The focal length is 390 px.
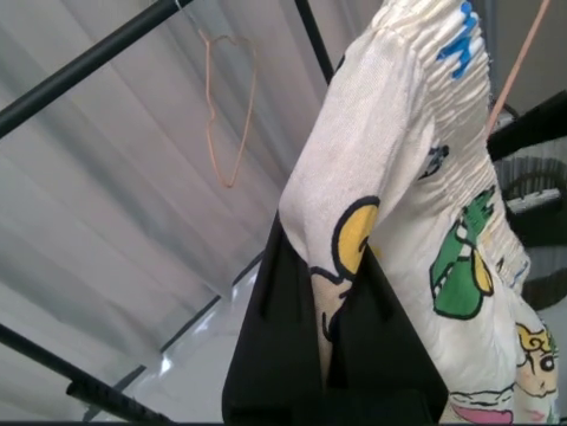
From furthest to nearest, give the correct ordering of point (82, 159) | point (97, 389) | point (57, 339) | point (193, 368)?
point (193, 368) > point (57, 339) > point (82, 159) > point (97, 389)

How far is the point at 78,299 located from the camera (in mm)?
1321

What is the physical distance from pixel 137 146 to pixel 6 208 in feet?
1.385

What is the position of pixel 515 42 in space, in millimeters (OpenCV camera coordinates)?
(903, -665, 1489)

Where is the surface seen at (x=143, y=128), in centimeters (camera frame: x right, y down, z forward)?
(-45.9, -27.6, 124.3)

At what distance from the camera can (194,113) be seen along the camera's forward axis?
4.323 feet

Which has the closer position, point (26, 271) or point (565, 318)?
point (565, 318)

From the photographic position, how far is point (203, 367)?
1455mm

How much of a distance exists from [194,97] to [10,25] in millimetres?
527

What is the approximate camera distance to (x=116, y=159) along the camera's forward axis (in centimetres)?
123.2

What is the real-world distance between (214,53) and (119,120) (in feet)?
1.203

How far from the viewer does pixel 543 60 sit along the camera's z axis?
145.8 cm

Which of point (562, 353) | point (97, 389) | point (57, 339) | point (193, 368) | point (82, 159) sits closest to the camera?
point (97, 389)

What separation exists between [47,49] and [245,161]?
727 mm

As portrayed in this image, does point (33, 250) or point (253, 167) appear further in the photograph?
point (253, 167)

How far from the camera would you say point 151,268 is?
57.55 inches

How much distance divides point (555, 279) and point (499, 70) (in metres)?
0.989

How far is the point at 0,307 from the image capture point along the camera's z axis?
45.93 inches

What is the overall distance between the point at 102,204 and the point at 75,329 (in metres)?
0.455

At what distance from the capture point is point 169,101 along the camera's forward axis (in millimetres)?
1252

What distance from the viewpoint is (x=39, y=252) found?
3.943 ft

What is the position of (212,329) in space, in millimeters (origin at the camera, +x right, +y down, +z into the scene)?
(-293, 478, 1557)

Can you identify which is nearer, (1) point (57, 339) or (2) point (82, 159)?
(2) point (82, 159)
